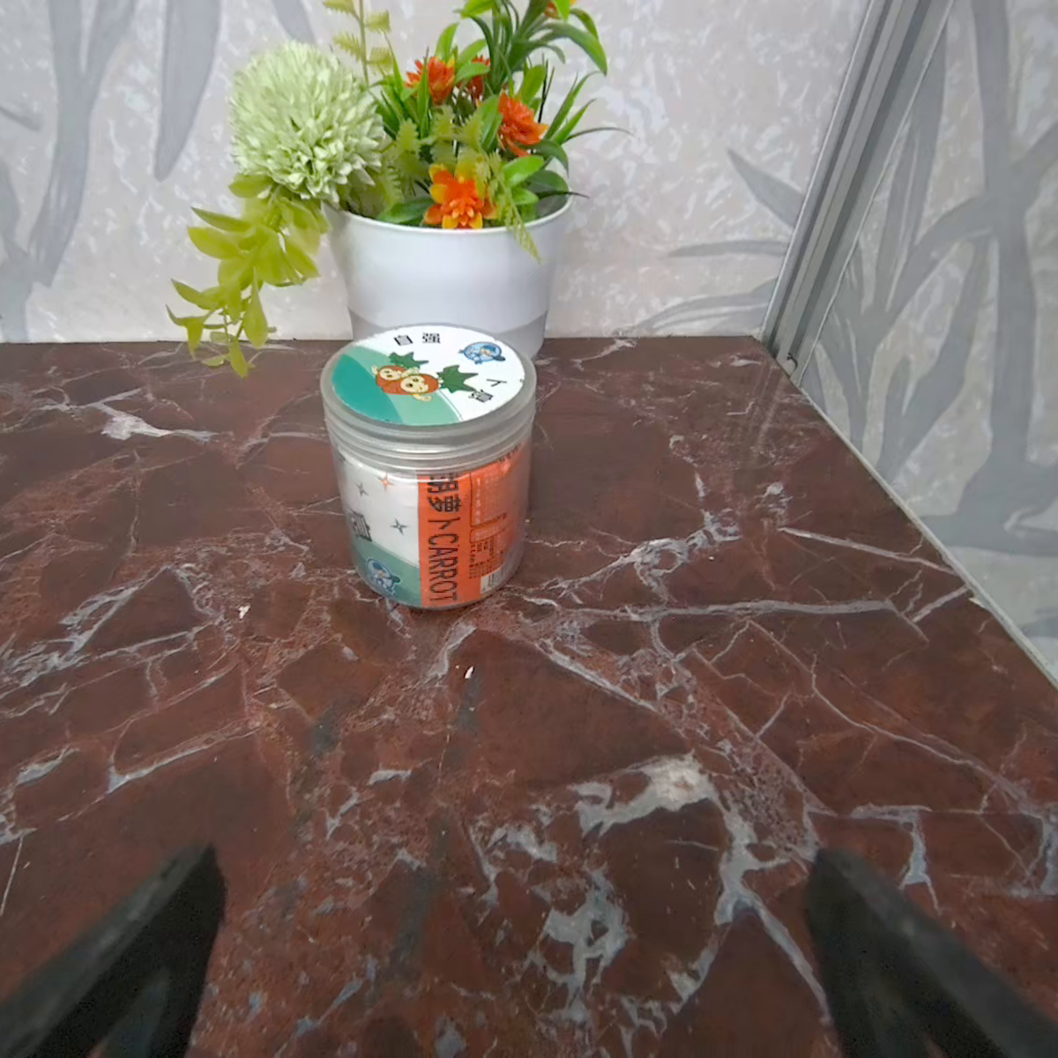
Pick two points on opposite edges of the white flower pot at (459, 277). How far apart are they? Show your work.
Actual size ≈ 10.2 cm
Opposite edges: (345, 284), (552, 280)
Size in the image = sqrt((552 - 345)^2 + (284 - 280)^2) = 207 px
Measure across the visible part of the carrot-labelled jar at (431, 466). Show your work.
Actual size ≈ 7.6 cm
Opposite edges: (338, 482), (528, 450)
Size in the image = sqrt((528 - 338)^2 + (482 - 450)^2) = 193 px
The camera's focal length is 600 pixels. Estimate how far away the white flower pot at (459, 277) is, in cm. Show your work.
Depth = focal length * actual size / size in the image = 600 * 10.2 / 207 = 29.6 cm
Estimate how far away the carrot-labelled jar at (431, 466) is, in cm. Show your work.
Depth = focal length * actual size / size in the image = 600 * 7.6 / 193 = 23.6 cm
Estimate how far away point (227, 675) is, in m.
0.24
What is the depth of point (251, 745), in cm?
21.7
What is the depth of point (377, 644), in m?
0.25
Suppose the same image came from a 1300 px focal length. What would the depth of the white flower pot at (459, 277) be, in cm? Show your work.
Depth = focal length * actual size / size in the image = 1300 * 10.2 / 207 = 64.1 cm
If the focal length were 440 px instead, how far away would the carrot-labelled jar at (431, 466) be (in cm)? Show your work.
Depth = focal length * actual size / size in the image = 440 * 7.6 / 193 = 17.3 cm
